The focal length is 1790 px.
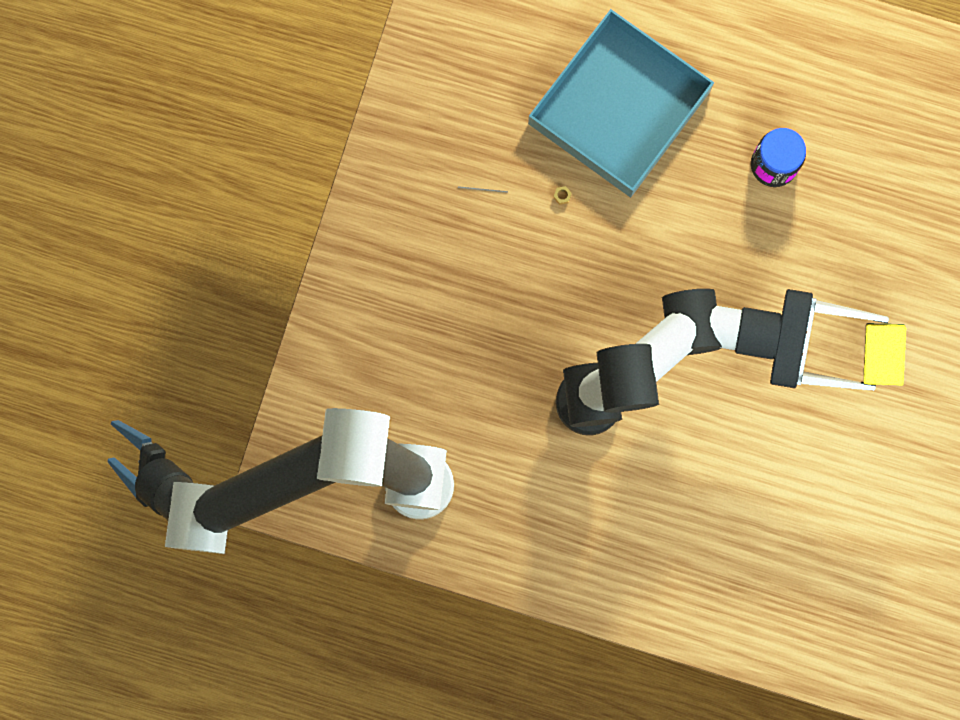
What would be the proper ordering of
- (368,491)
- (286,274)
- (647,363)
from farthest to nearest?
(286,274) → (368,491) → (647,363)

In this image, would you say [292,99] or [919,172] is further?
[292,99]

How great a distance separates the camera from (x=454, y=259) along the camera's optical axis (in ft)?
9.55

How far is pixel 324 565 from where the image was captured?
145.44 inches

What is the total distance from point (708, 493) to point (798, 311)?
35.8 centimetres

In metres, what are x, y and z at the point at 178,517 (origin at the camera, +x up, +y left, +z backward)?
(-0.214, 0.410, -2.443)

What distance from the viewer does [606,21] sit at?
9.657 ft

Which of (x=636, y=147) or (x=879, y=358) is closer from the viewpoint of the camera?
(x=879, y=358)

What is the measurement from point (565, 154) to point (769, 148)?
1.092 feet

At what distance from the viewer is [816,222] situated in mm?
2917

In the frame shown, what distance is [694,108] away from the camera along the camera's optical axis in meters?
2.90

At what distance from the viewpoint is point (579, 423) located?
9.016 ft

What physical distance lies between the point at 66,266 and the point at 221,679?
3.034 feet

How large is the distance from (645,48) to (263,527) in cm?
99.9

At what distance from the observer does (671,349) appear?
2.64m

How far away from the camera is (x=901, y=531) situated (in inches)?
112.01

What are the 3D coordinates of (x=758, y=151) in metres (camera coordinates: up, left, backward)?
(0.331, -0.443, -2.853)
